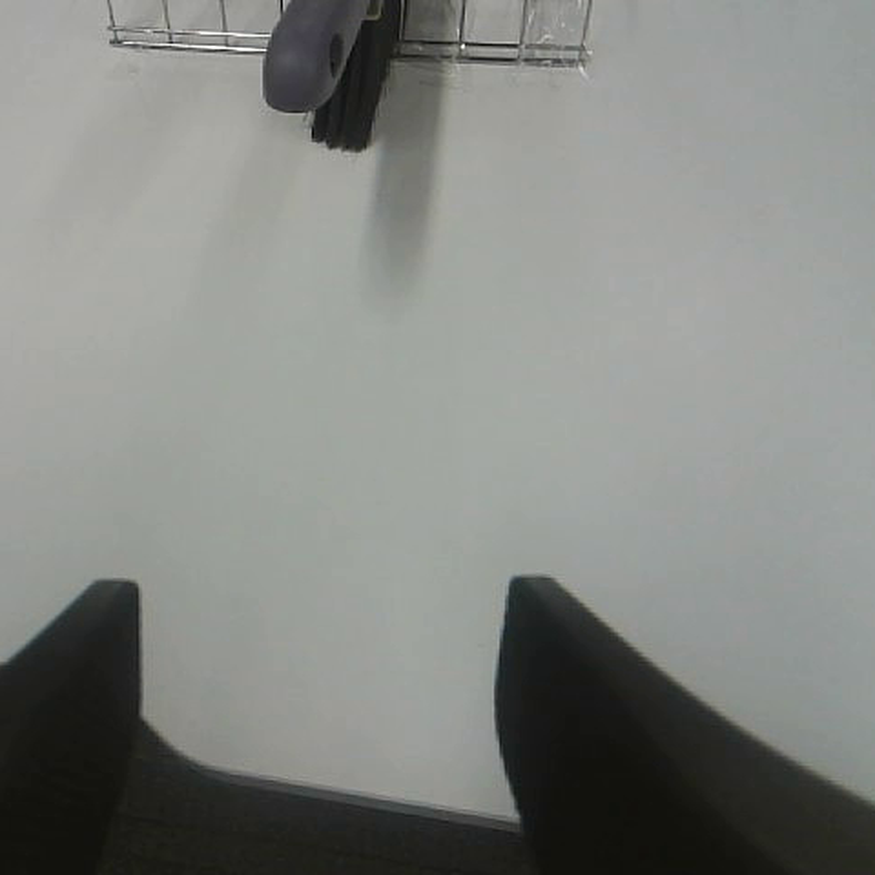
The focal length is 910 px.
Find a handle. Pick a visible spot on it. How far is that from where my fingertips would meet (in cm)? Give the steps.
Where the fingertips would meet: pixel (319, 643), depth ~ 12.0 cm
Handle: pixel (310, 44), depth ~ 35.0 cm
Forward = object depth - fingertip depth = 35.0 - 12.0 = 23.0 cm
Right of the fingertips ~ -0.3 cm
Down from the fingertips ~ -16.9 cm
Total distance = sqrt(forward**2 + right**2 + down**2) = sqrt(23.0**2 + (-0.3)**2 + (-16.9)**2) = 28.5 cm
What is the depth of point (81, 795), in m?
0.093
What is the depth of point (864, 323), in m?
0.429
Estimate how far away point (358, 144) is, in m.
0.521
